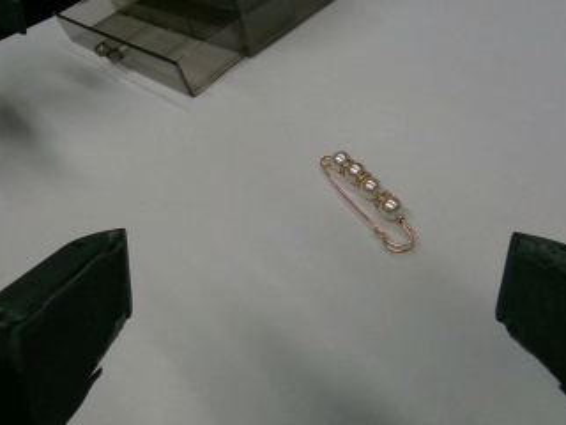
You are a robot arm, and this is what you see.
the pearl pin near (x=368, y=199) further than 20in from cam
Answer in JSON.
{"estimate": false}
Is the spot at pixel (x=177, y=167) farther from the camera than the spot at pixel (x=175, y=254)? Answer in JSON.
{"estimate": true}
Calculate the distance from the pearl pin near (x=368, y=199) to the spot at pixel (x=391, y=18). Give it in inches. Answer in JSON.
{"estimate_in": 7.7}
In terms of distance to the camera, which is greater: the spot at pixel (x=391, y=18) or the spot at pixel (x=160, y=149)? Answer in JSON.
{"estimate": "spot at pixel (x=391, y=18)"}
Camera distance of the spot at pixel (x=130, y=147)? Give it in inches. Answer in JSON.
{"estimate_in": 10.8}
